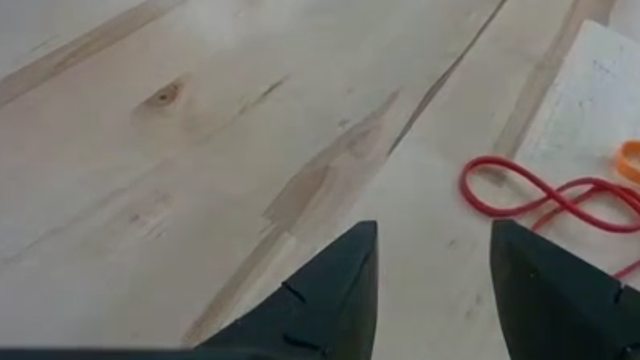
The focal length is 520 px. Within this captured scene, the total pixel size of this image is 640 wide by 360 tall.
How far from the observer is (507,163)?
205mm

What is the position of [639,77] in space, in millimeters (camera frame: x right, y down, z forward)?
(169, -54, 253)

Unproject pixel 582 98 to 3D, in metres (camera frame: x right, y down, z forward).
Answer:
(0.128, -0.039, 0.237)

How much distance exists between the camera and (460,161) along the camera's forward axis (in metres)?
0.205

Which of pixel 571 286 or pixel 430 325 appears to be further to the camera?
pixel 430 325

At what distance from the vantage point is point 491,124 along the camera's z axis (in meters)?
0.219

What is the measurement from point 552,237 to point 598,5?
185 mm

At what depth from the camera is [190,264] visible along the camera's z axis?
0.550 ft

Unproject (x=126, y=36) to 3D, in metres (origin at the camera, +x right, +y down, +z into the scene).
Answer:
(-0.080, -0.060, 0.225)

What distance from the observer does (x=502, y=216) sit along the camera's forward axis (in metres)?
0.190

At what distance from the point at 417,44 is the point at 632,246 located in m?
0.132

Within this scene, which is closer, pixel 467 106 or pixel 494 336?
pixel 494 336

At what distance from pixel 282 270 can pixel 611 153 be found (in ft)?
0.509

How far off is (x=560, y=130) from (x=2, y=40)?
0.233 meters

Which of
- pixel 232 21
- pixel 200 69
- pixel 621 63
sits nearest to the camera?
pixel 200 69

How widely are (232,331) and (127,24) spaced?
198 millimetres

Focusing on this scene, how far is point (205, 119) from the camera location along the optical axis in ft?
0.666

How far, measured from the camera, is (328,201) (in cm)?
18.7

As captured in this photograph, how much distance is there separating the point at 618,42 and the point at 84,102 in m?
0.268

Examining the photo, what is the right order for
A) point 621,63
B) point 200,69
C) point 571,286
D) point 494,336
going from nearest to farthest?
point 571,286
point 494,336
point 200,69
point 621,63

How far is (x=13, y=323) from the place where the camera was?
0.502 ft

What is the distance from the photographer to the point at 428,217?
0.613ft

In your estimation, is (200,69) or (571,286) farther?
(200,69)
